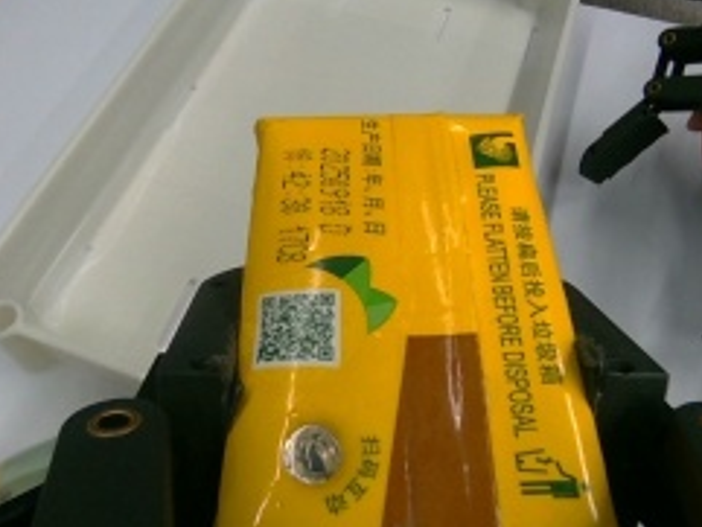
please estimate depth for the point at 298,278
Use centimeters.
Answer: 8.4 cm.
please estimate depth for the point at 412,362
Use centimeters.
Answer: 7.8 cm.
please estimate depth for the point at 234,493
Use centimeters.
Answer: 6.9 cm.
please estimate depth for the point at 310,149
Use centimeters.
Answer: 9.6 cm.
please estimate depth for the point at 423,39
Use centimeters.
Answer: 39.0 cm.
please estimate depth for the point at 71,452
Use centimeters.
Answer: 6.2 cm.
